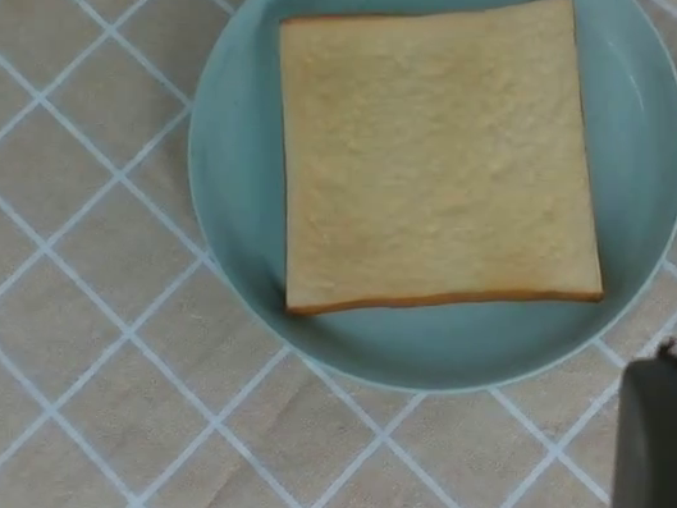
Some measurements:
Q: Across, is the slice bigger than 190 mm?
A: No
